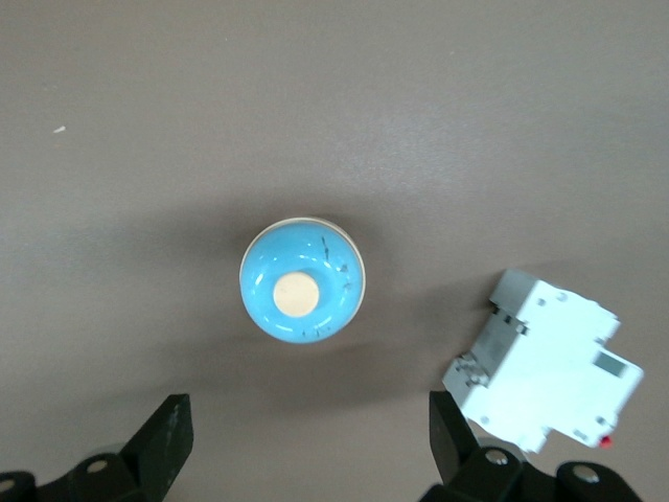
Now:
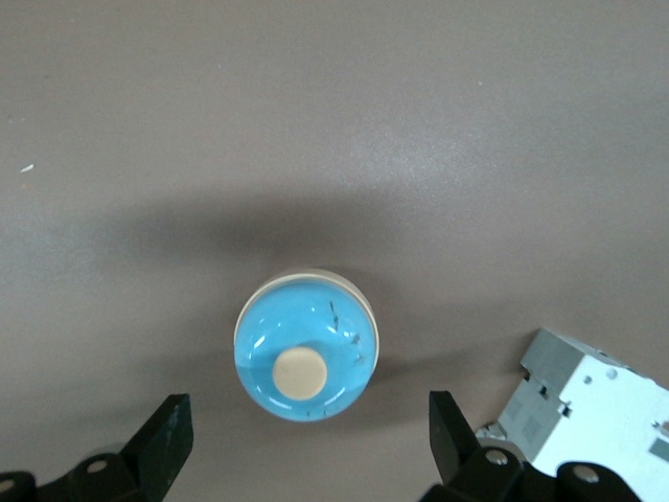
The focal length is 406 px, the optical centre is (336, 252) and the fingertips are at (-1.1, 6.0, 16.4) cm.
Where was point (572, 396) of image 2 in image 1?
[528, 317]
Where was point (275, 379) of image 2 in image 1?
[275, 299]
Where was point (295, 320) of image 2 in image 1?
[291, 253]
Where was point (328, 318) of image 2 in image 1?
[320, 249]
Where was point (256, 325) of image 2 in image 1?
[257, 262]
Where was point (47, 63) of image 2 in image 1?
[77, 35]
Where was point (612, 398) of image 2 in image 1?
[561, 318]
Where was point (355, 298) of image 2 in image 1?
[344, 237]
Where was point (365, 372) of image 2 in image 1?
[353, 298]
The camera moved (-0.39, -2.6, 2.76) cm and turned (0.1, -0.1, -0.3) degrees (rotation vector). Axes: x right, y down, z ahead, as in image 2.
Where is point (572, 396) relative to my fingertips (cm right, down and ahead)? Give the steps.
Match in image 1: (528, 317)
Lens distortion: small
Corrected for the turn = (528, 317) rotated by (-0.1, 0.1, 0.3) degrees = (529, 319)
Disparity in y = 319 - 396 = -77 px
Pixels from centre = 319 - 252 = 67 px
Depth = (focal length × move down - pixels from centre × move ahead) / disparity = (406 × (-2.6) - 67 × 2.76) / (-77) = (-1055.6 - 184.92) / (-77) = -1240.52 / (-77) = 16.1 cm
Right of the camera ≈ 9.5 cm
Down from the camera ≈ 5.8 cm
Offset = (right, down, depth) - fingertips = (9.5, 5.8, 16.1) - (-1.1, 6.0, 16.4) = (10.6, -0.2, -0.3) cm
Would the fingertips close on that exact spot? no
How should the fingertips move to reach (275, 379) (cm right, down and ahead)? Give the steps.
Match in image 1: (275, 299)
Lens distortion: small
Corrected for the turn = (275, 299) rotated by (-0.1, 0.1, 0.3) degrees = (275, 299)
Disparity in y = 299 - 379 = -80 px
Pixels from centre = 299 - 252 = 47 px
Depth = (focal length × move down - pixels from centre × move ahead) / disparity = (406 × (-2.6) - 47 × 2.76) / (-80) = (-1055.6 - 129.72) / (-80) = -1185.32 / (-80) = 14.8 cm
Right of the camera = (x - centre x) × depth / focal length = (275 - 336) × 14.8 / 406 = -2.2 cm
Down from the camera = (y - centre y) × depth / focal length = (379 - 252) × 14.8 / 406 = 4.6 cm
Offset = (right, down, depth) - fingertips = (-2.2, 4.6, 14.8) - (-1.1, 6.0, 16.4) = (-1.1, -1.4, -1.6) cm
Would the fingertips close on that exact spot? maybe
